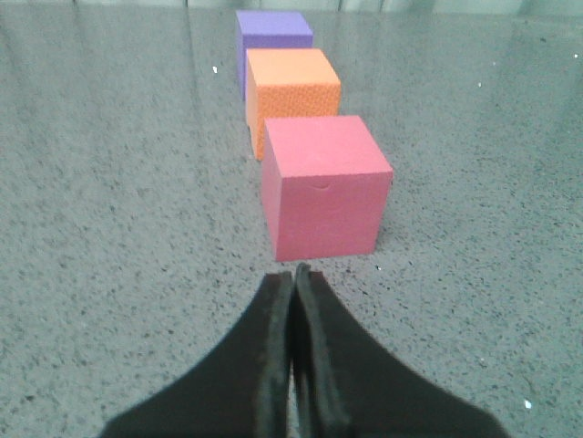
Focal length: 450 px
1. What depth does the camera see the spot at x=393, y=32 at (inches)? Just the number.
23.1
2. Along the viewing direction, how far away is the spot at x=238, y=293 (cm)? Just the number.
23.7
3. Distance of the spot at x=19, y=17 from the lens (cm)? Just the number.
54.0
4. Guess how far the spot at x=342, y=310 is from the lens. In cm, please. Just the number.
9.6
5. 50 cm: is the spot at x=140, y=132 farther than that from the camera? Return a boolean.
false
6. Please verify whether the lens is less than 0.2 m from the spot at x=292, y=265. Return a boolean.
false
